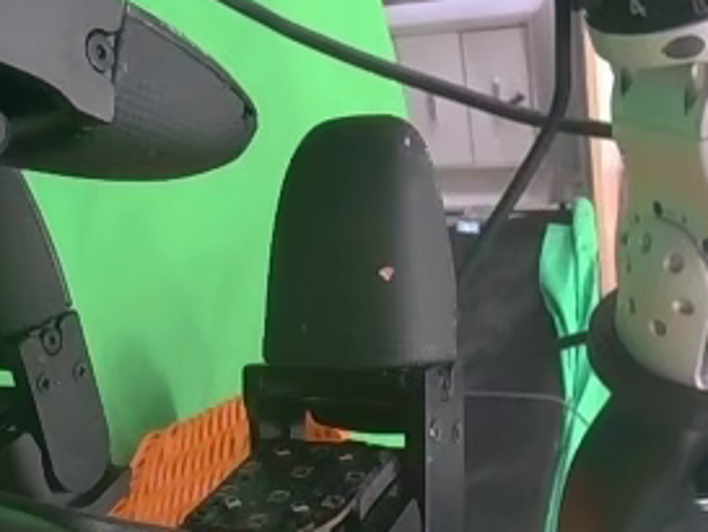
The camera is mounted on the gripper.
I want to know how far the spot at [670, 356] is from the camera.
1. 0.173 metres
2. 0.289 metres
2.
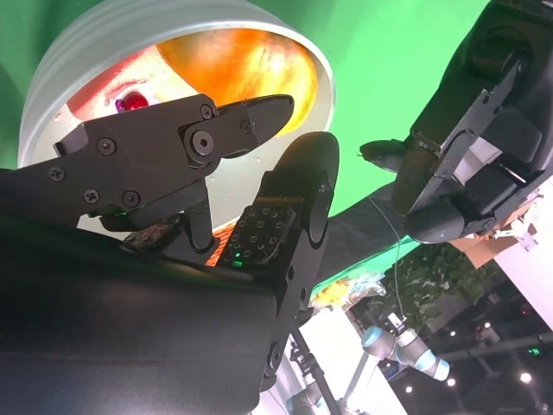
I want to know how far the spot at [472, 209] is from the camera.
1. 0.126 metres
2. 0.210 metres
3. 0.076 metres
2.
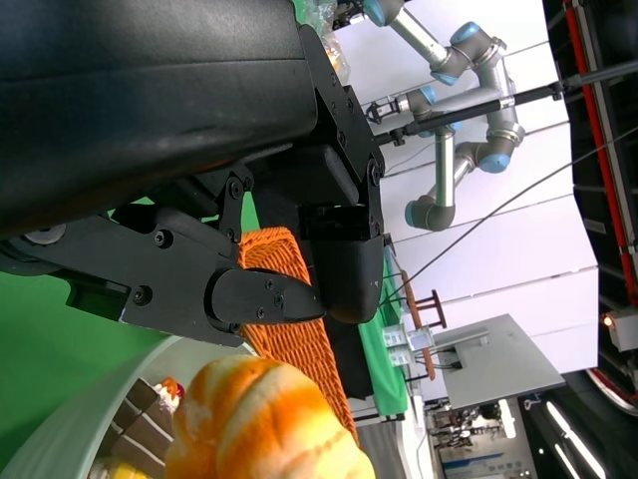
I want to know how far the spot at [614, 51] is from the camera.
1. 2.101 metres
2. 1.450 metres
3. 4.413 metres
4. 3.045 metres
4.
